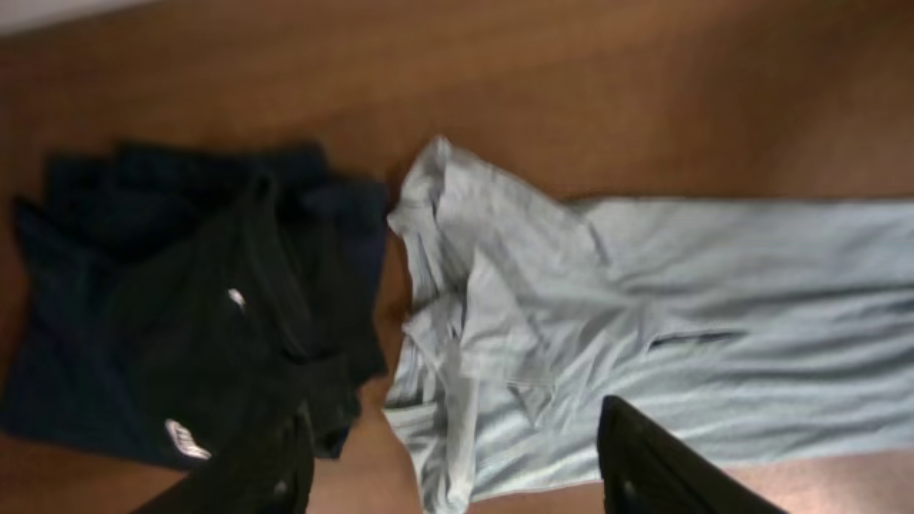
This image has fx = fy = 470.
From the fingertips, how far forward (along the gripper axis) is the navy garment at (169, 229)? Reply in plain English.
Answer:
The forward offset of the navy garment at (169, 229) from the gripper's fingertips along the gripper's axis is 0.266 meters.
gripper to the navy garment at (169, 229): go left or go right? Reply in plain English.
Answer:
With the gripper as reference, the navy garment at (169, 229) sits to the left.
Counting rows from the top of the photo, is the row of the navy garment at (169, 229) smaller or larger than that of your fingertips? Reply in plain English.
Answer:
The row number is smaller for the navy garment at (169, 229).
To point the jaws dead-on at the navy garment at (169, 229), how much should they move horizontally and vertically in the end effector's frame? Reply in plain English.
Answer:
To center the navy garment at (169, 229) on the tool axis, the gripper moves 0.229 meters left and 0.068 meters down.
